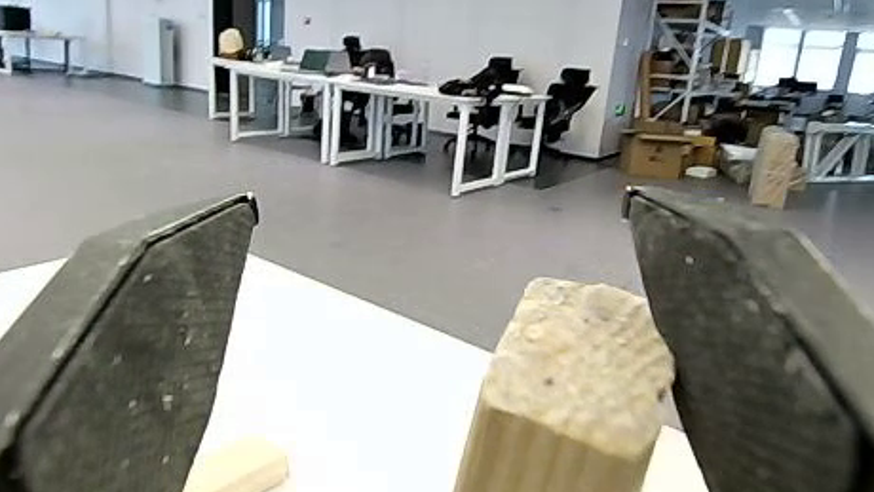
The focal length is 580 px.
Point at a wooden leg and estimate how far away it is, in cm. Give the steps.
Pixel: (565, 432)
Edge pixels: (471, 426), (645, 472)
Size in the image = sqrt((645 - 471)^2 + (472 - 426)^2) = 180 px
True size ≈ 2.3 cm
Distance from the camera = focal length * true size / size in the image = 580 * 2.3 / 180 = 7.4 cm
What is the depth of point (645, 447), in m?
0.072
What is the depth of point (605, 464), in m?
0.072
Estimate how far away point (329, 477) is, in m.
0.364
